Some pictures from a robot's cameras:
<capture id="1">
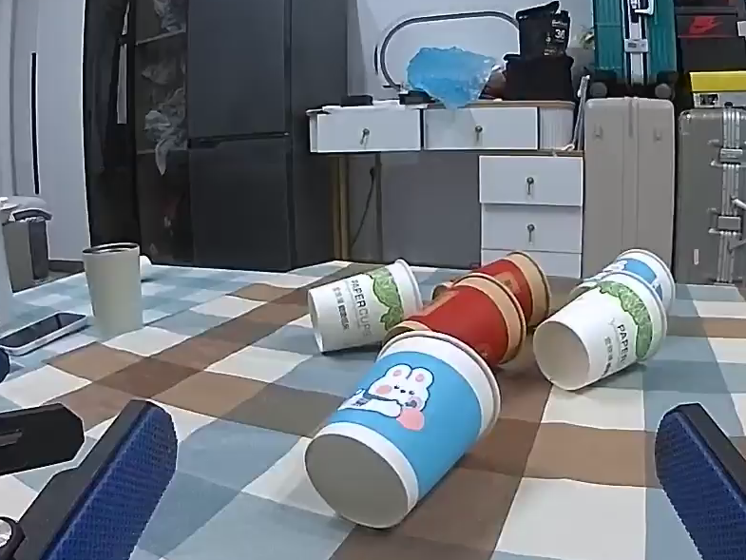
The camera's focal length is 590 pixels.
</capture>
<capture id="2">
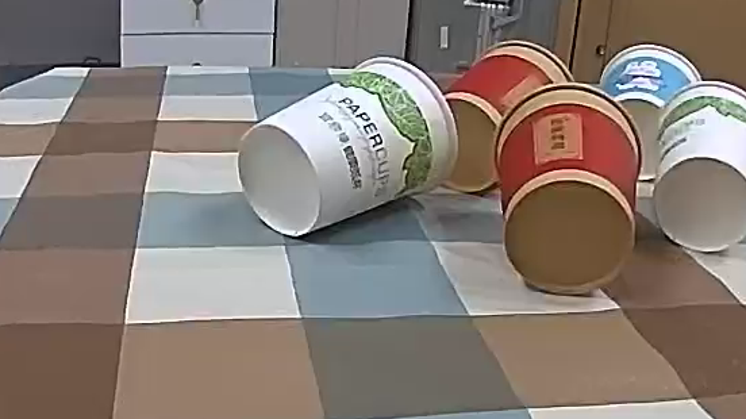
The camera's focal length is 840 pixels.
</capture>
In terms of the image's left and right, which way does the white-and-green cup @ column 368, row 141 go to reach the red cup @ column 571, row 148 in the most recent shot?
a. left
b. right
b.
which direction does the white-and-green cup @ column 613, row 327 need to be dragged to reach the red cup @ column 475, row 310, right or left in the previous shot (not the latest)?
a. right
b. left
b.
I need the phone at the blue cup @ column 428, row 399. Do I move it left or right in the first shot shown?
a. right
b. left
a.
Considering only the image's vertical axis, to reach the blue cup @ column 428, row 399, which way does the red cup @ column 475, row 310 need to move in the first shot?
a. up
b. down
b.
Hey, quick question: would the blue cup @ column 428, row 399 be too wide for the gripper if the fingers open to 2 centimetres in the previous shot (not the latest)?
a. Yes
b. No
a.
